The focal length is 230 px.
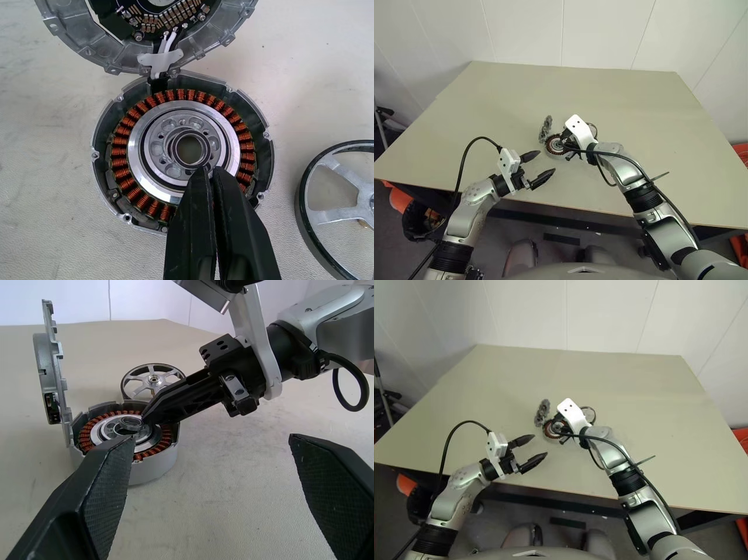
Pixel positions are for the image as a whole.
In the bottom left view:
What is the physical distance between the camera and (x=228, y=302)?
0.146 metres

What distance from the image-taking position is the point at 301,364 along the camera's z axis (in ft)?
0.542

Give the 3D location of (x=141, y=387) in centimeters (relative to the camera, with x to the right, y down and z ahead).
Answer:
(-5.3, -3.8, 27.1)

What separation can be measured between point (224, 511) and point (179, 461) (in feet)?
0.197

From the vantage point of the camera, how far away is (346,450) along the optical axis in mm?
74

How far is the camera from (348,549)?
0.066m

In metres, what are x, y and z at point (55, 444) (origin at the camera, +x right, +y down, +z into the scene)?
(-0.117, 0.021, 0.205)

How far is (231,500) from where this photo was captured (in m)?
0.173

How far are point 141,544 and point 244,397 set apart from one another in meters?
0.110

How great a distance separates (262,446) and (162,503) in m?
0.123

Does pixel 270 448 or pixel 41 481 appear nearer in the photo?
pixel 41 481

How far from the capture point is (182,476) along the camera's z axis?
19.0cm

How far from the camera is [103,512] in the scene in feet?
0.226

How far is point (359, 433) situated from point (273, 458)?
0.136m

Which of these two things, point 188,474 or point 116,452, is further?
point 188,474

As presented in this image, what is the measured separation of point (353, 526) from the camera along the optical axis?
6.4cm
